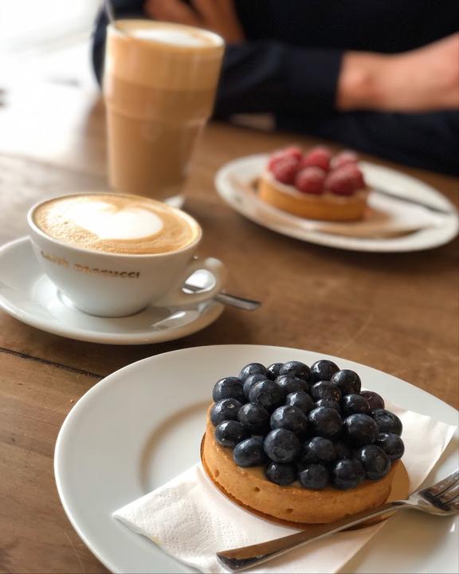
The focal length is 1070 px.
Any idea how far the tart crust near 289,495 is from the cappuccino cup near 119,252 in centimetres? Answer in JSON.
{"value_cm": 17.9}
Going by depth from the camera, is the tart crust near 289,495 the nearer one relative to the cappuccino cup near 119,252? Answer in JSON.
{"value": true}
Estimate the camera's range to the tall glass. In centimetres, please. Answer in JSON.
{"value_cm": 78.2}
How far does the point at 18,220 lie from the point of view of this shot in centimetres? Answer in JSON.
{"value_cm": 73.8}
